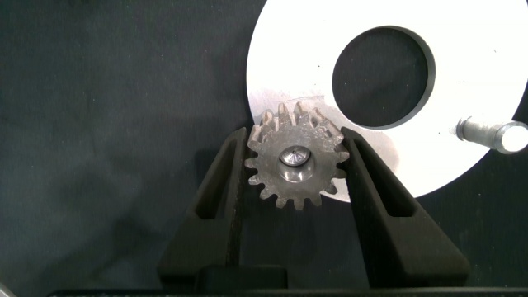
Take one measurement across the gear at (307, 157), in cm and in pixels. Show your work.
Physical size ≈ 3.5 cm
Edge pixels: (251, 149), (340, 162)
Size in the image = √((340 - 251)² + (162 - 149)²) = 90 px
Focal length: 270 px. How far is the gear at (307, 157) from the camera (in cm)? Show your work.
Distance = focal length · physical size / size in the image = 270 · 3.5 / 90 = 10.5 cm
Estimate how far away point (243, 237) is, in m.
0.173
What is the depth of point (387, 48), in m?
0.135
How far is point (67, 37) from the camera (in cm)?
14.8
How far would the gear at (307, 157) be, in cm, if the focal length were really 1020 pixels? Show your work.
Distance = focal length · physical size / size in the image = 1020 · 3.5 / 90 = 39.7 cm
